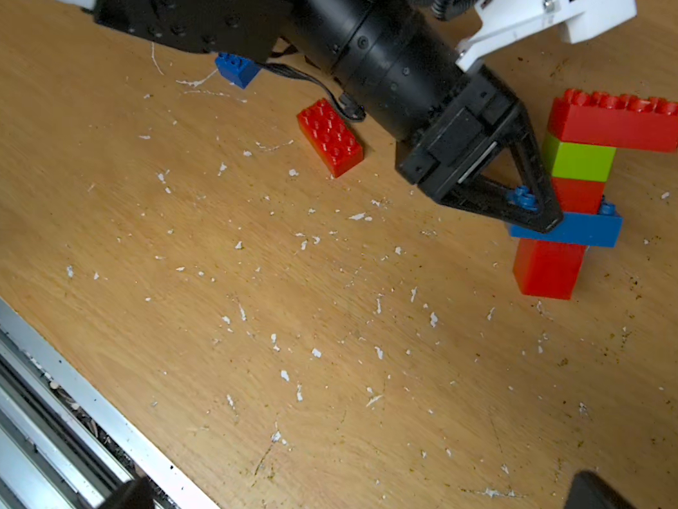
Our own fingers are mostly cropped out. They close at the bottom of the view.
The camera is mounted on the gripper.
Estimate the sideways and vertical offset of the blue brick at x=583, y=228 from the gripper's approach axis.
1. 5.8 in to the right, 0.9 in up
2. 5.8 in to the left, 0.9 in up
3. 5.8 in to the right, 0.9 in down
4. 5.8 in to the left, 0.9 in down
3

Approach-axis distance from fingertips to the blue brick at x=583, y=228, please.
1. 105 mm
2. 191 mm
2

